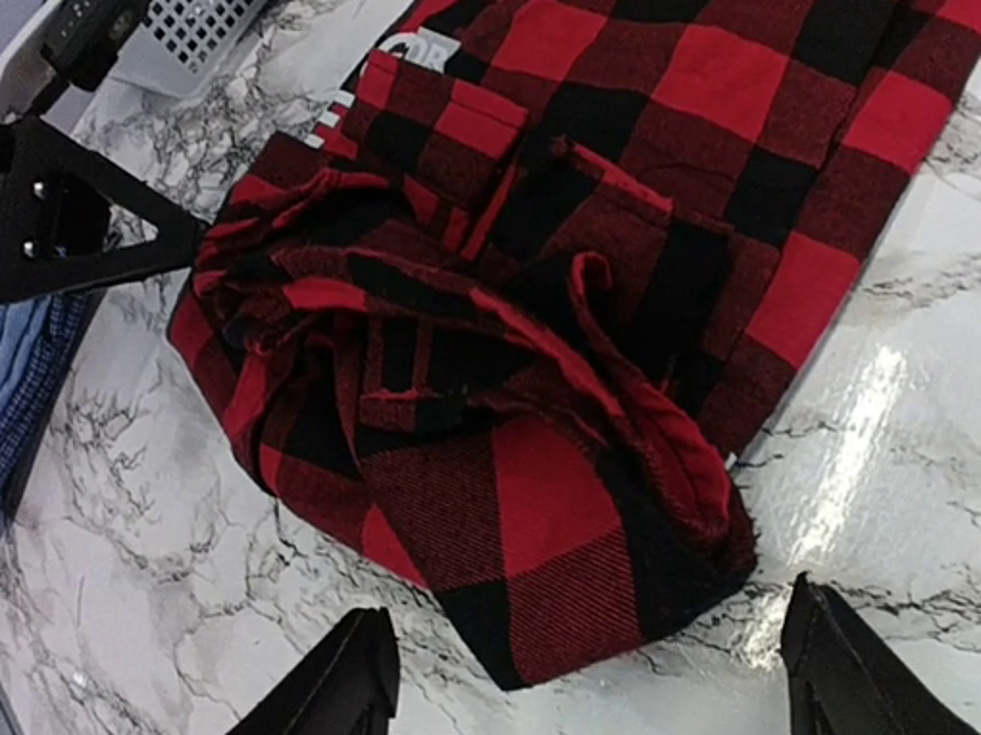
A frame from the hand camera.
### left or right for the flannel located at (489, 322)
left

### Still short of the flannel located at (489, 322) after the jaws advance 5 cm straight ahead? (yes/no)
yes

